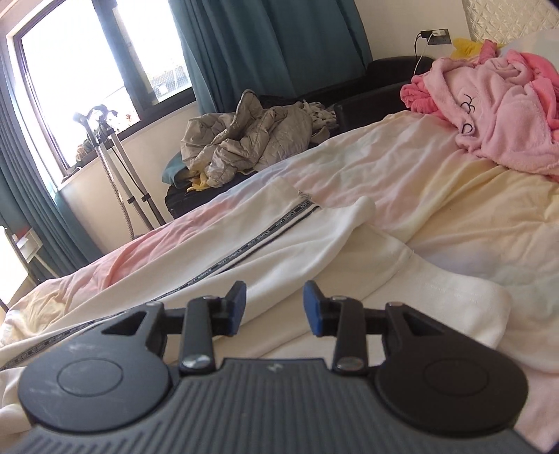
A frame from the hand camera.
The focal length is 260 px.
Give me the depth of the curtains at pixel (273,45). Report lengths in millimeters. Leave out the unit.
1294
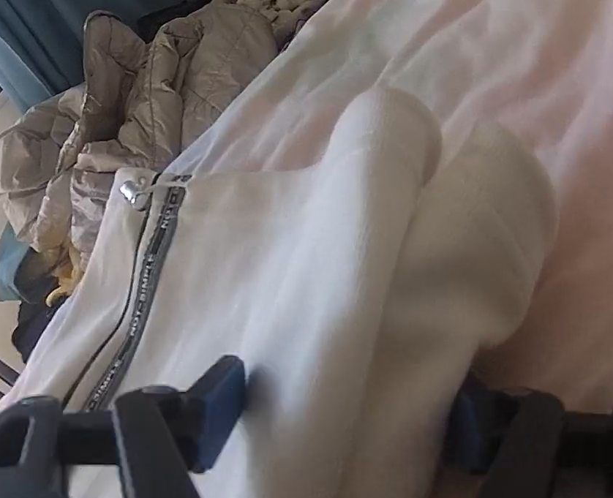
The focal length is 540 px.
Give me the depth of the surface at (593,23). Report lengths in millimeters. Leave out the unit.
200
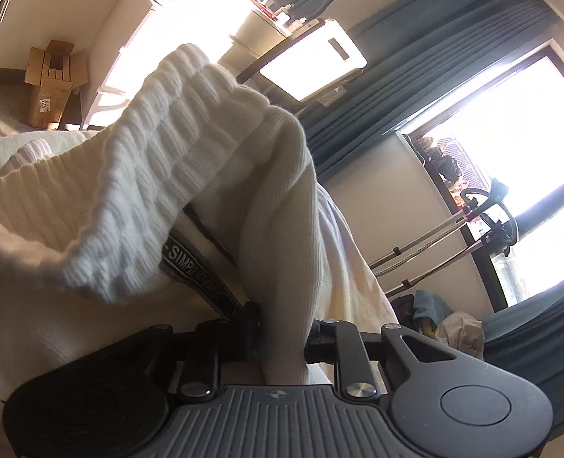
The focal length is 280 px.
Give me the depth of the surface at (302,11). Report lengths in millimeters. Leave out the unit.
1104
